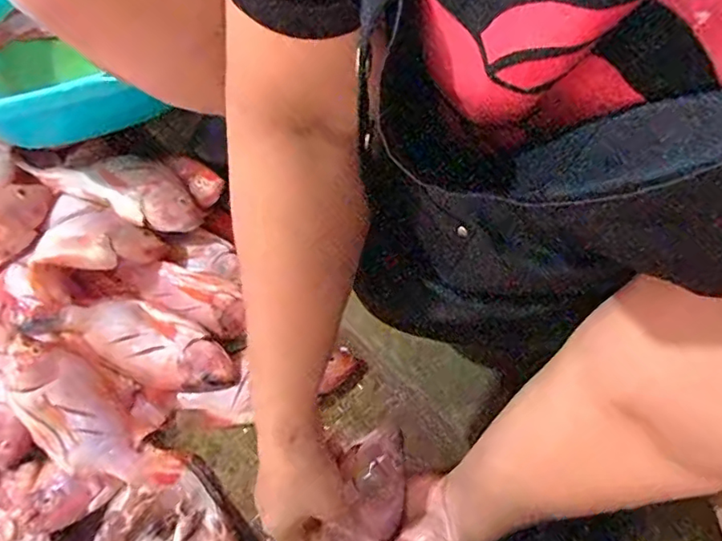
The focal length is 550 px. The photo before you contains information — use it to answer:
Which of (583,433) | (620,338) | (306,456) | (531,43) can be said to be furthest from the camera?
(306,456)

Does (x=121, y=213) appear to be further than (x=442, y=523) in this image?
Yes

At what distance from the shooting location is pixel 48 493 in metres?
0.512

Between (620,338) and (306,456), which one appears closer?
(620,338)

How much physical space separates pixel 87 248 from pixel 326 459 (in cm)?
35.6

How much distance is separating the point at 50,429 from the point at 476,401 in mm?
425

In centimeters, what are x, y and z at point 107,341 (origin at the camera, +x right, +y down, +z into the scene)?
(-26.8, 7.5, 57.6)

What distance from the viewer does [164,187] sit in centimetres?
59.6

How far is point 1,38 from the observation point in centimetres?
67.2

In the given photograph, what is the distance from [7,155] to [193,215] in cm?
23.9

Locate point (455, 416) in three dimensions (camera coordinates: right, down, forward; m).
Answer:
(0.100, 0.154, 0.577)

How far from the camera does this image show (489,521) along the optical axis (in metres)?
0.396

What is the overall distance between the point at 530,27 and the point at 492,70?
17 mm

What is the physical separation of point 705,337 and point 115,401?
1.749ft

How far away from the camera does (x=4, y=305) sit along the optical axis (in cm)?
58.9

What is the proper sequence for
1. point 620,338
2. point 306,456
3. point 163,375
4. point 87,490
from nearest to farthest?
point 620,338
point 306,456
point 87,490
point 163,375

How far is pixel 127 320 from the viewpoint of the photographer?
1.945 feet

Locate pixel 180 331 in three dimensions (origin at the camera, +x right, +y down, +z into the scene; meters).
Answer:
(-0.194, 0.066, 0.587)

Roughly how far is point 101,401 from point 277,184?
1.241 feet

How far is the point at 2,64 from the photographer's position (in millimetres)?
639

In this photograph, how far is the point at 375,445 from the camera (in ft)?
1.518

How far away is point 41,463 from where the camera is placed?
54.4 cm

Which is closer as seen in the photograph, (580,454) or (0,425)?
(580,454)
